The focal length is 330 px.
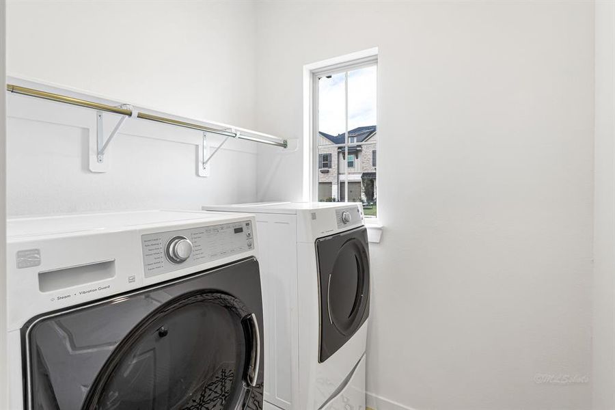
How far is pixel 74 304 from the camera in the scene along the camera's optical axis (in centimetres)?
62

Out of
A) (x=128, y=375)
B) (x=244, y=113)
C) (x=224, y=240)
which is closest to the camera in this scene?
(x=128, y=375)

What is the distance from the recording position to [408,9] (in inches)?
68.0

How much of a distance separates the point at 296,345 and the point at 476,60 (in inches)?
60.7

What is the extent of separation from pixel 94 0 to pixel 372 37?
134 centimetres

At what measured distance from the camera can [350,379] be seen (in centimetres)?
158

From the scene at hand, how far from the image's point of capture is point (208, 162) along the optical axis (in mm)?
1887

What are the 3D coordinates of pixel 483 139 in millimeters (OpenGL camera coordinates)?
(838, 314, -1563)

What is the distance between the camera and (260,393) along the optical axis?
103 cm

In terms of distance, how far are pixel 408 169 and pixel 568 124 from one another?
690 millimetres

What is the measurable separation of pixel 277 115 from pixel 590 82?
162cm

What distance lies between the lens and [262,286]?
139 cm

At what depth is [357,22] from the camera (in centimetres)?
188

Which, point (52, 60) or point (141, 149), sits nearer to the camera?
point (52, 60)

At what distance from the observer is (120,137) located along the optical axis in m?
1.46

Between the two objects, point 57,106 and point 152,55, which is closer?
point 57,106

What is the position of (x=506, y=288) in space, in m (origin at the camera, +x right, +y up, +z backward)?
(0.93, -0.39, -1.54)

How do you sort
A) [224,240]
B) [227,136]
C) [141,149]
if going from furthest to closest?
[227,136]
[141,149]
[224,240]

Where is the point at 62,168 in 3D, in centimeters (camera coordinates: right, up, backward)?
(-95, 14, -127)

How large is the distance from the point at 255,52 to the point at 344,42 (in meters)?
0.69

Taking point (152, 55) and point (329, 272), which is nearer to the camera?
point (329, 272)

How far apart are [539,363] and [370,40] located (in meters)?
1.81

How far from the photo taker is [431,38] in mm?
1676
